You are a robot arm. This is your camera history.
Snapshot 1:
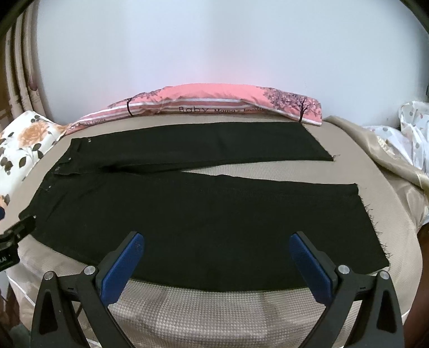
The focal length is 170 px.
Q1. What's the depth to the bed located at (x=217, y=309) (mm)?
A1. 140

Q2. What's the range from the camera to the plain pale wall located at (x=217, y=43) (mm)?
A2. 511

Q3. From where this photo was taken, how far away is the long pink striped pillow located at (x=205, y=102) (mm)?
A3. 485

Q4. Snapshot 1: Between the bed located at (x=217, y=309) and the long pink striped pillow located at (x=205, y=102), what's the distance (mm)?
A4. 496

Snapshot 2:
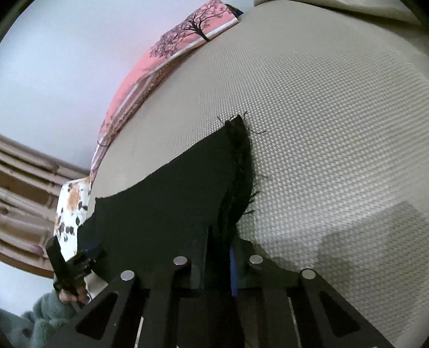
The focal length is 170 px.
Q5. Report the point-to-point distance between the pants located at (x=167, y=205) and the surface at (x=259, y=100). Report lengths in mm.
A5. 140

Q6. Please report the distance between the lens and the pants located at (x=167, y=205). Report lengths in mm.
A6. 180

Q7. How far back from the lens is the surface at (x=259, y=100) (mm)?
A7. 142

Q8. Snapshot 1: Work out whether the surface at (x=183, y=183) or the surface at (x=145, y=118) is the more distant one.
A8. surface at (x=145, y=118)

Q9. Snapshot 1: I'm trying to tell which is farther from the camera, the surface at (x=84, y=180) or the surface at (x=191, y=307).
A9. surface at (x=84, y=180)

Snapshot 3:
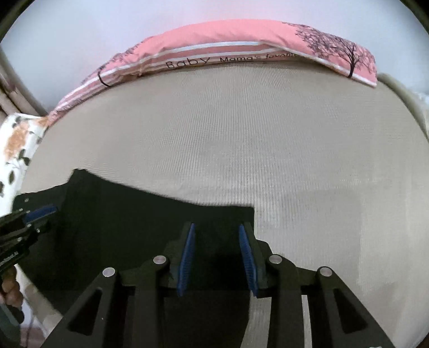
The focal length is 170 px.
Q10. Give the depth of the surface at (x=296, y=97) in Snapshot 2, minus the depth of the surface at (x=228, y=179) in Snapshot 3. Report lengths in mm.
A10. -65

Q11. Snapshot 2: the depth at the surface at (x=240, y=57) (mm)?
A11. 191

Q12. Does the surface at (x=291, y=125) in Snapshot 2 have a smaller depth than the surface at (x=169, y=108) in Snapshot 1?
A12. yes

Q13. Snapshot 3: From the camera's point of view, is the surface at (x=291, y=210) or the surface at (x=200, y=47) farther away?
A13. surface at (x=200, y=47)

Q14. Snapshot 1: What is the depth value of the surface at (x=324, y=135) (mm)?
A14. 440

